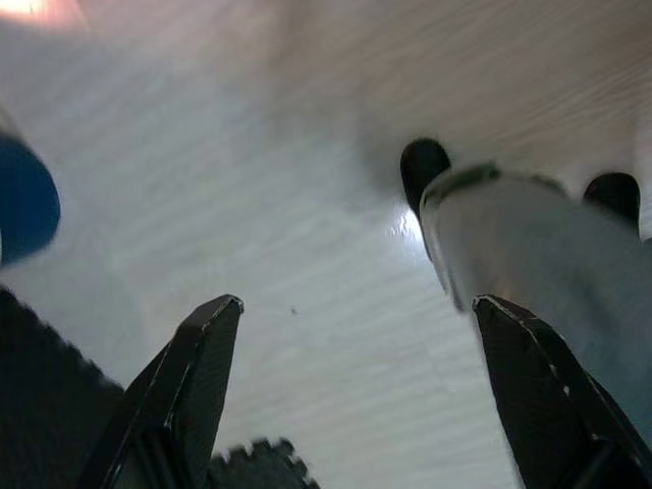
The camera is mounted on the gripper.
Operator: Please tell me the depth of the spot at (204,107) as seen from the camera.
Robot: about 22.6 inches
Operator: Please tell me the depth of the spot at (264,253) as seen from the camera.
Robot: about 24.7 inches
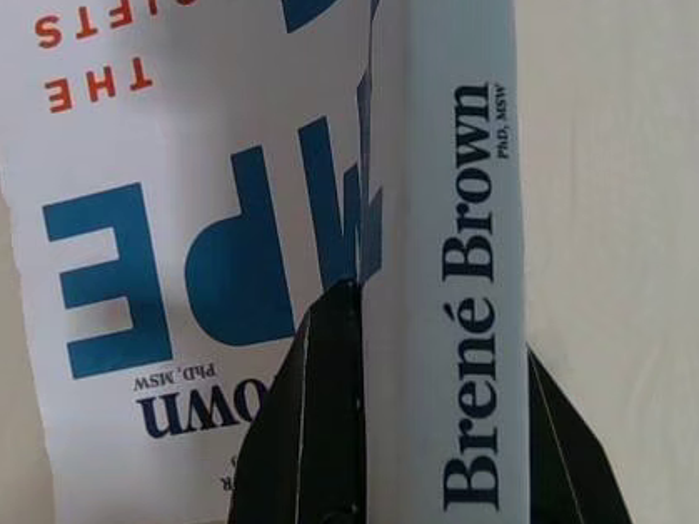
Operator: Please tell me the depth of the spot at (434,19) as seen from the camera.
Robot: about 2.5 inches
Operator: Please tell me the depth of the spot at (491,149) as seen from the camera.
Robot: about 2.5 inches
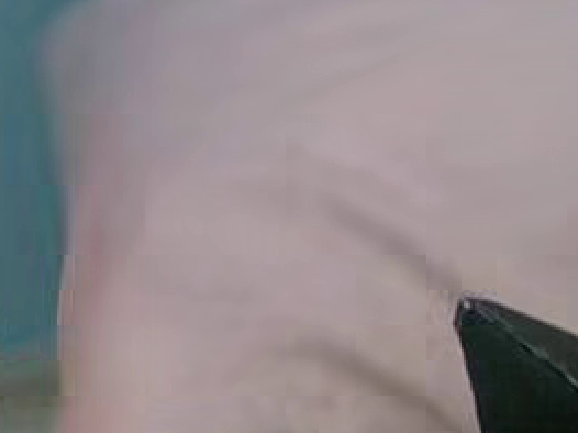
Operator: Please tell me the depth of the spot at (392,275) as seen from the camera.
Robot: about 8.7 inches
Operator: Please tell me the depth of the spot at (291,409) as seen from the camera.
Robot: about 8.6 inches
